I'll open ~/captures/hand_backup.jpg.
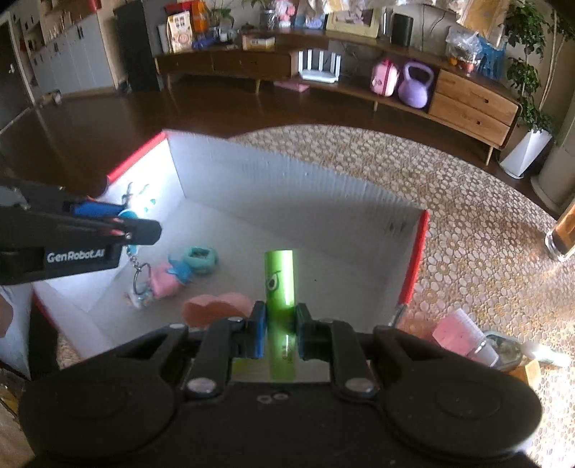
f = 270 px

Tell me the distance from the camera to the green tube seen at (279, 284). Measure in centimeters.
13.5

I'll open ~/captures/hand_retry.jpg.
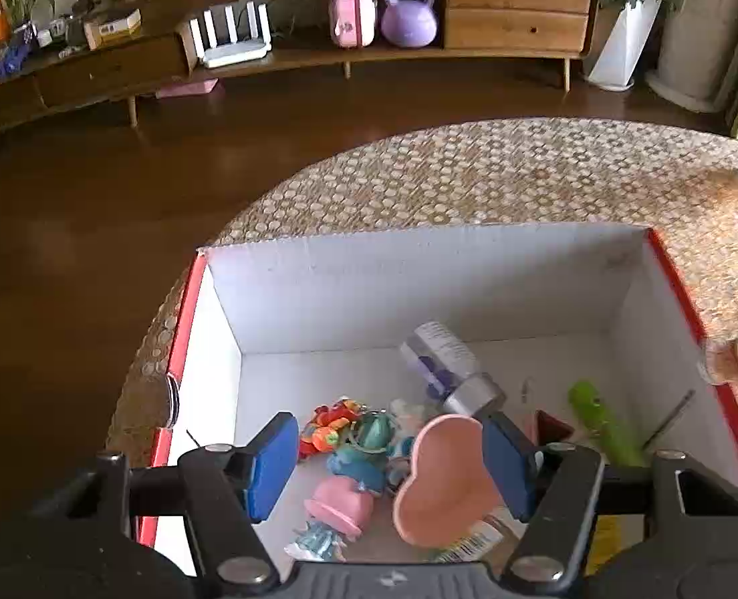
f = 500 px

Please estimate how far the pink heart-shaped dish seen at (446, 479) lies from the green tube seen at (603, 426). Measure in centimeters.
11.6

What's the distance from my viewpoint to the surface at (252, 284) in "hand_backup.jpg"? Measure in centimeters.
26.6

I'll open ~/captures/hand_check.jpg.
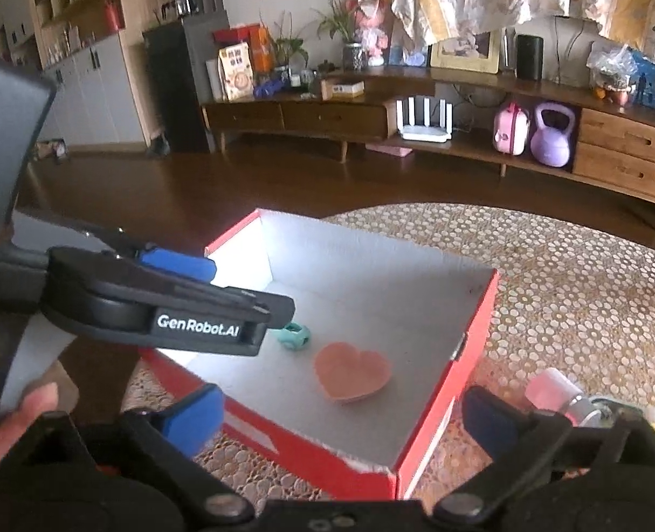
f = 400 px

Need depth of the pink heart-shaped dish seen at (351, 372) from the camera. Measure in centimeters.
35.9

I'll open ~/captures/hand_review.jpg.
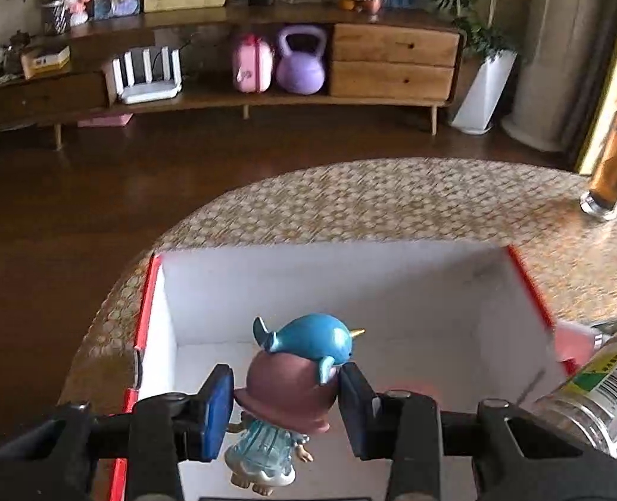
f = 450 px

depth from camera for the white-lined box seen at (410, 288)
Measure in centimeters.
35.2

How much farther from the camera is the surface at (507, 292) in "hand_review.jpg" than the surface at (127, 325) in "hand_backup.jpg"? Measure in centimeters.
9.4

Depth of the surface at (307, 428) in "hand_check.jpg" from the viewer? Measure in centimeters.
34.1

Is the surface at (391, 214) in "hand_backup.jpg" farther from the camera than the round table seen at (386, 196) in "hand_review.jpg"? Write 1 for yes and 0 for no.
0

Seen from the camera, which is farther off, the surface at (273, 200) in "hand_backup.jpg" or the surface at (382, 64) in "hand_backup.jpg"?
surface at (382, 64) in "hand_backup.jpg"

